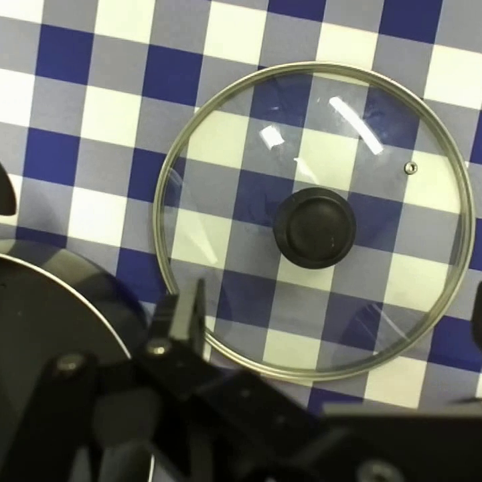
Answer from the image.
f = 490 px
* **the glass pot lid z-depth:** 33.3 centimetres
